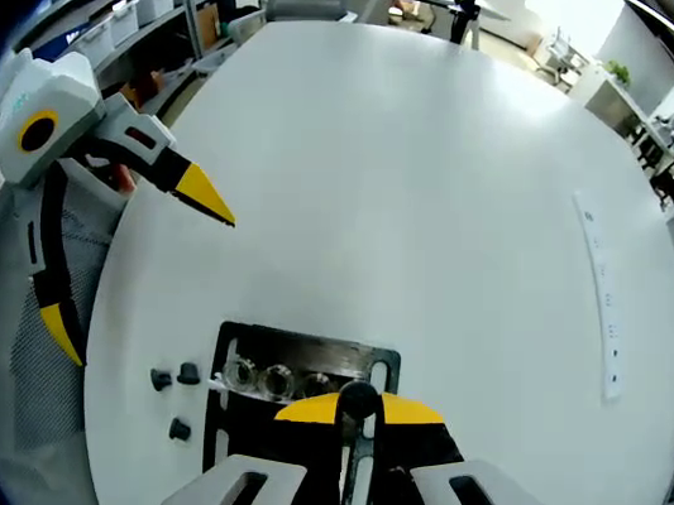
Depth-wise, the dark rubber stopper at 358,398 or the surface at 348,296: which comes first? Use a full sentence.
Checking the dark rubber stopper at 358,398 against the surface at 348,296, the one with less depth is the dark rubber stopper at 358,398.

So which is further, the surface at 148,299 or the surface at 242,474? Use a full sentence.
Measured from the camera, the farther of the surface at 148,299 and the surface at 242,474 is the surface at 148,299.

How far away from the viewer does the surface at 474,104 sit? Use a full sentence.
Measured from the camera, the surface at 474,104 is 33.8cm away.

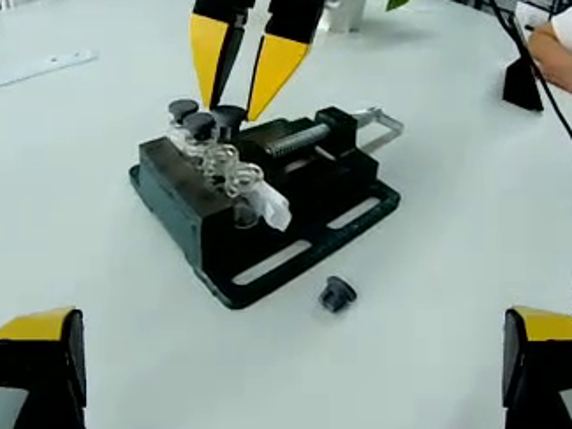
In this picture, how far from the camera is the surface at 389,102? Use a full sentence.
In this image, the depth of the surface at 389,102 is roughly 41.6cm.

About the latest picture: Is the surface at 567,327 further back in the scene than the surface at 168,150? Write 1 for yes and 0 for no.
0

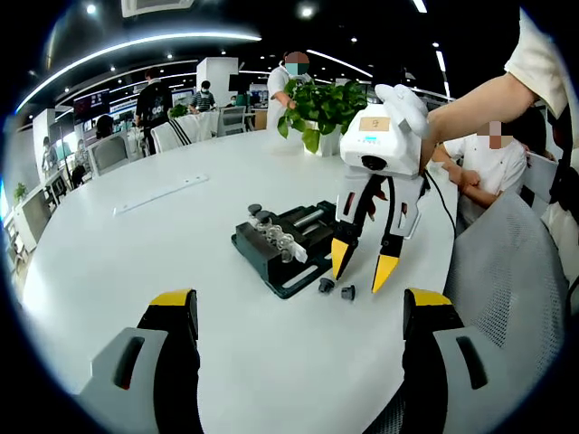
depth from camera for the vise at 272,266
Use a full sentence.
The distance between the camera and the vise at 272,266 comes out to 21.0cm.

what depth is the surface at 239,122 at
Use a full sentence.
Relative to the camera, the surface at 239,122 sits at a depth of 296.4cm.

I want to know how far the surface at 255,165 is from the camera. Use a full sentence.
Along the camera's viewing axis, the surface at 255,165 is 59.2cm out.

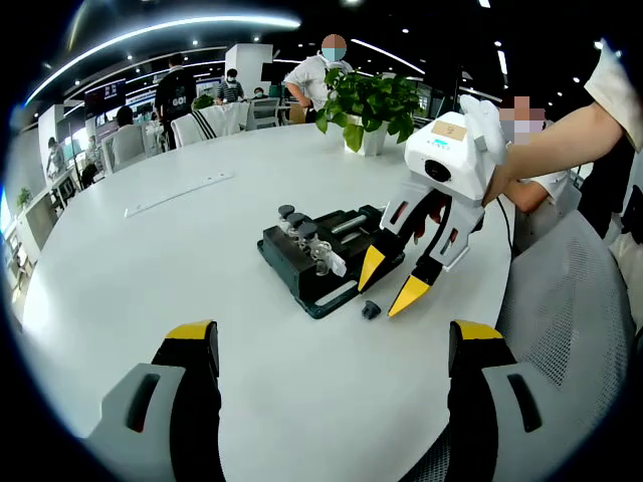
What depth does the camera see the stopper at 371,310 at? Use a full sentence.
The range from the camera to the stopper at 371,310 is 19.4cm.

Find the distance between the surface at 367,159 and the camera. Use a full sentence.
In this image, the depth of the surface at 367,159 is roughly 64.7cm.

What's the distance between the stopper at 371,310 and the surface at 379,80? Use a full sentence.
Between the stopper at 371,310 and the surface at 379,80, the distance is 65.4cm.

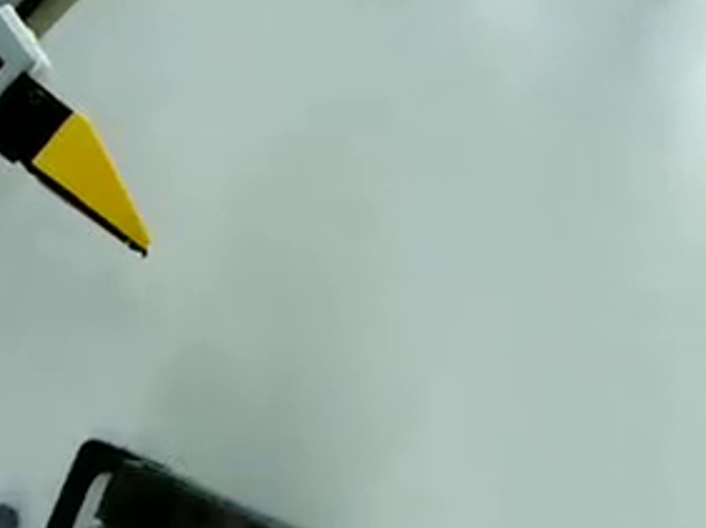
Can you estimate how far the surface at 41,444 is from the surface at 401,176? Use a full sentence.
The distance of the surface at 401,176 from the surface at 41,444 is about 19.9cm.

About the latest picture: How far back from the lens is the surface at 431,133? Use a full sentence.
The depth of the surface at 431,133 is 27.0cm.

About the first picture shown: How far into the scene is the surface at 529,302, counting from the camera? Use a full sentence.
The distance between the camera and the surface at 529,302 comes out to 21.0cm.

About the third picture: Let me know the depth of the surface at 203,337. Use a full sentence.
The range from the camera to the surface at 203,337 is 15.1cm.

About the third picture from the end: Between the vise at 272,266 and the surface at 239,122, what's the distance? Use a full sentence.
A string stretched from the vise at 272,266 to the surface at 239,122 would measure 331.2cm.

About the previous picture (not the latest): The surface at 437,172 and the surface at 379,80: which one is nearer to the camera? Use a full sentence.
Of the surface at 437,172 and the surface at 379,80, the shallower in depth is the surface at 437,172.

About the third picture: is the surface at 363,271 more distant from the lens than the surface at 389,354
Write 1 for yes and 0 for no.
1

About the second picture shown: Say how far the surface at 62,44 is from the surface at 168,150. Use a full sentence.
The 3D distance between the surface at 62,44 and the surface at 168,150 comes to 43.8cm.

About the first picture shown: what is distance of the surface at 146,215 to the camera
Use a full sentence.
Seen from the camera, the surface at 146,215 lies at a depth of 23.1cm.

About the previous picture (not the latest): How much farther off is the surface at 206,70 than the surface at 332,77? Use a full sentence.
From the camera, the surface at 206,70 is more distant than the surface at 332,77 by 315.0cm.

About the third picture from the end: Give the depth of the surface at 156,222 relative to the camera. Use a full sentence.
From the lens, the surface at 156,222 is about 31.6cm away.

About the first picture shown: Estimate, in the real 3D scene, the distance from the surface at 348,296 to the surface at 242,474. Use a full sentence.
A string stretched from the surface at 348,296 to the surface at 242,474 would measure 16.7cm.

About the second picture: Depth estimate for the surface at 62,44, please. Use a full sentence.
Measured from the camera, the surface at 62,44 is 46.7cm away.

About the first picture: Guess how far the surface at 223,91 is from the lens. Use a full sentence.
Measured from the camera, the surface at 223,91 is 32.0cm away.

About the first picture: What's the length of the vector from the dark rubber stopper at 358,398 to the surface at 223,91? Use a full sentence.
The real-world distance between the dark rubber stopper at 358,398 and the surface at 223,91 is approximately 41.2cm.

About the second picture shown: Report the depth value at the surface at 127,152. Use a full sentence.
Along the camera's viewing axis, the surface at 127,152 is 28.3cm out.

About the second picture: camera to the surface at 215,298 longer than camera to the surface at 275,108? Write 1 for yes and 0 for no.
0

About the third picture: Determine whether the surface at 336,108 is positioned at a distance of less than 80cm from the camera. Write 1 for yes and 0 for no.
1

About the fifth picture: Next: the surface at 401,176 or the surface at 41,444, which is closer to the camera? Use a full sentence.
Of the two, the surface at 401,176 and the surface at 41,444, the one nearest the camera is the surface at 41,444.

